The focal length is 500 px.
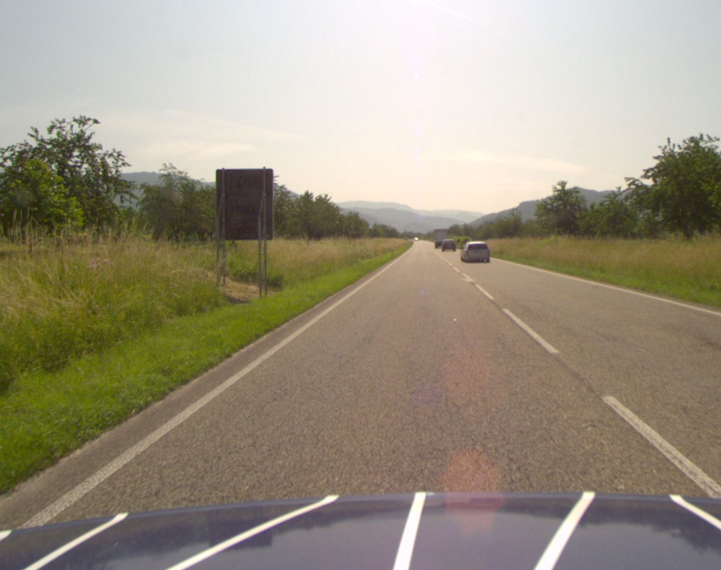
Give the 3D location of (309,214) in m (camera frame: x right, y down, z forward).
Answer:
(-5.50, -8.28, 58.52)

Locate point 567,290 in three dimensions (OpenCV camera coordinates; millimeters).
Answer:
(6198, 164, 14150)

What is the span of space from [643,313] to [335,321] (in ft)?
21.0

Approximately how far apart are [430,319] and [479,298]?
11.3 feet

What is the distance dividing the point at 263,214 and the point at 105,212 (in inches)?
637

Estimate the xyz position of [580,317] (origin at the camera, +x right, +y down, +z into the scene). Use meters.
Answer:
(4.44, 0.64, 9.57)

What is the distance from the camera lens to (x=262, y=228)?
15.0 m

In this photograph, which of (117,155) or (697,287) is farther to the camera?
(117,155)

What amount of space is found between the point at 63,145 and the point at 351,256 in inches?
657

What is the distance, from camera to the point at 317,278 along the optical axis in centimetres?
2197

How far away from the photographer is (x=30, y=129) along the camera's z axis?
26.9m

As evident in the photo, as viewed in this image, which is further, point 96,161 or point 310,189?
point 310,189

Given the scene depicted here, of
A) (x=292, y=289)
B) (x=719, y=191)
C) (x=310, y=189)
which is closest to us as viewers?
(x=292, y=289)

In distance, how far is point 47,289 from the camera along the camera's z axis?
334 inches

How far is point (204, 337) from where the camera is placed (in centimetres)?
917

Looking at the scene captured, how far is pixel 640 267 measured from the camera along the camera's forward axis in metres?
18.5

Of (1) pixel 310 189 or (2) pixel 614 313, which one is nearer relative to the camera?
(2) pixel 614 313

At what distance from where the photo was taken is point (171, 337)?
9294 millimetres

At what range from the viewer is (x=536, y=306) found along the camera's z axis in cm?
1134

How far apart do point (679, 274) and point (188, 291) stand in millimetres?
14311

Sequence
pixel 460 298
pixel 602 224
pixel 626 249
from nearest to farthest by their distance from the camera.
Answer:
pixel 460 298 → pixel 626 249 → pixel 602 224

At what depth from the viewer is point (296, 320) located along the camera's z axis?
1094 cm

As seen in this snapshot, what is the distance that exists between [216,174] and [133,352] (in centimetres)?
818
